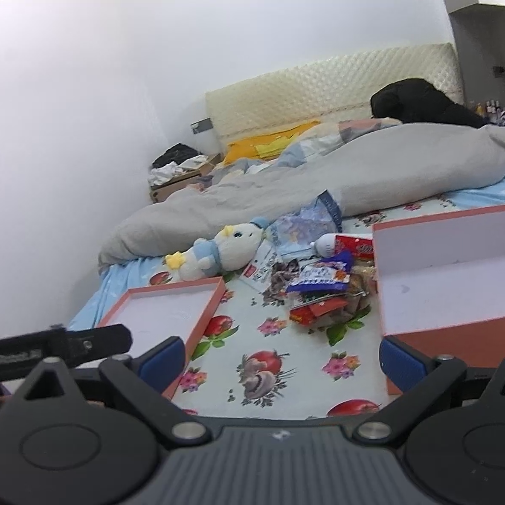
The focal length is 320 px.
Right or left? Which way must the box at (482, 285) be moved for it to appear horizontally centred in the photo?
Left.
From what you can see, is the plush toy narrow enough to fit between fingers opened to 0.04 metres? True or false?
False.
Relative to the plush toy, tell me if the box at (482, 285) is right or left in the image.
Right.
